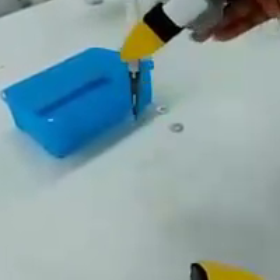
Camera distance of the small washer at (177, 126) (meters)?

0.346

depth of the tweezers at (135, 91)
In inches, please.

10.9

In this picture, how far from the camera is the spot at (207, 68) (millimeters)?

457

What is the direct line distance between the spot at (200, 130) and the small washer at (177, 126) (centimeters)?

2.9

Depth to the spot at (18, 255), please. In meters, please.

0.221

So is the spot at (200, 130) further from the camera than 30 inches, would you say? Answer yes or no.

no

